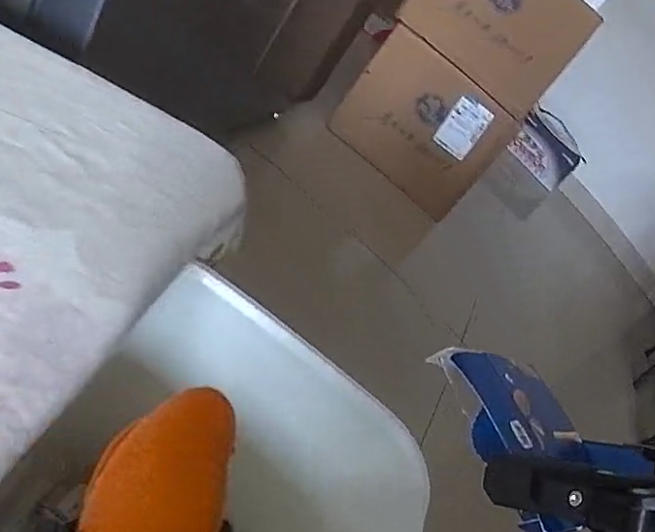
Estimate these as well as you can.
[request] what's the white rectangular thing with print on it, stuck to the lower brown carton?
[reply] It's a paper label, likely a shipping label.
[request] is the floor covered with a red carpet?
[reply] no
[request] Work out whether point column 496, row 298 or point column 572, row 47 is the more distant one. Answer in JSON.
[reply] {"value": "point column 496, row 298"}
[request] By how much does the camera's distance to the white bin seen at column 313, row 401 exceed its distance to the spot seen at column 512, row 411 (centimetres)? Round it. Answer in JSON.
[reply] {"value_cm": 12}
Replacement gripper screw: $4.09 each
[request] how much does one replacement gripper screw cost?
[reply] $4.09
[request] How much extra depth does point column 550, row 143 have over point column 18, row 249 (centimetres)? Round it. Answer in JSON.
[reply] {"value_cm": 199}
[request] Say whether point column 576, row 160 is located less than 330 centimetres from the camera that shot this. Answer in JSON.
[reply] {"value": true}
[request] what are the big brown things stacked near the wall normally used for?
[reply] packing and shipping goods
